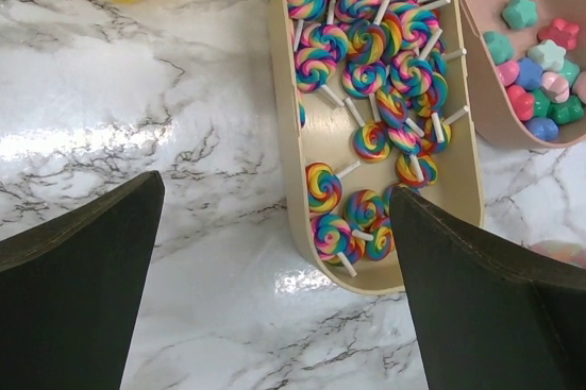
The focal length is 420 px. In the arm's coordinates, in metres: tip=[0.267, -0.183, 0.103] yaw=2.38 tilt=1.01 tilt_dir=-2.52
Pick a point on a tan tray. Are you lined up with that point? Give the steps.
Tan tray: at (323, 140)
Where the gripper would land if lowered vertically: (235, 197)
Offset right in the picture ≈ 0.050 m
Offset up in the picture ≈ 0.032 m
Picture right, in the arm's axes = (cos(yaw), sin(yaw)) = (cos(2.38), sin(2.38)) = (-0.724, 0.690)
Picture up, in the arm's axes = (-sin(yaw), cos(yaw)) = (-0.690, -0.724)
Move = offset right * picture right + offset up * picture up = 0.050 * (-0.724, 0.690) + 0.032 * (-0.690, -0.724) = (-0.058, 0.011) m
Target = tip + move = (0.267, -0.183) + (-0.058, 0.011) = (0.209, -0.172) m
Length of the move = sqrt((-0.058)^2 + 0.011^2) = 0.059 m
Lined up (within 0.02 m)? 0.059 >= 0.02, so no
